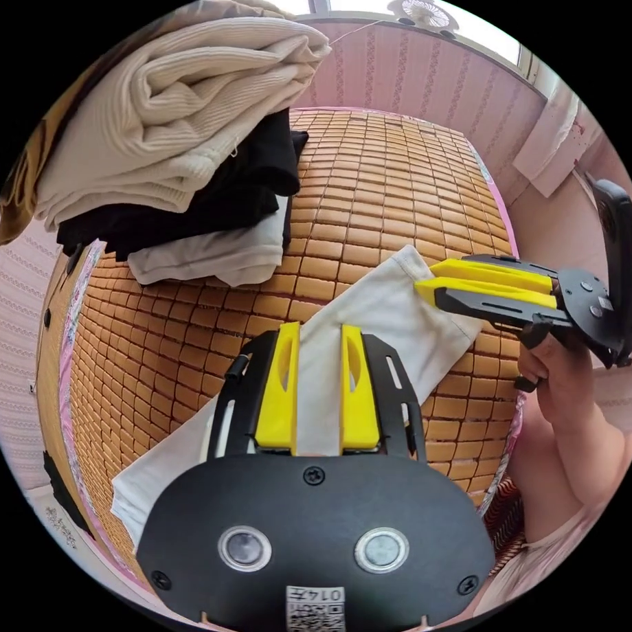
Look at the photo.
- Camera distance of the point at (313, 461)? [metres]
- around 0.048 m
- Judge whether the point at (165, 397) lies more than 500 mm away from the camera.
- no
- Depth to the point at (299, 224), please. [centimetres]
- around 23.8 cm
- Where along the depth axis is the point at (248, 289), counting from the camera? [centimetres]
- around 21.9 cm
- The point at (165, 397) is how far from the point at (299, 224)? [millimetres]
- around 289 mm
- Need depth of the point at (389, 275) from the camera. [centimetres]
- around 19.4 cm
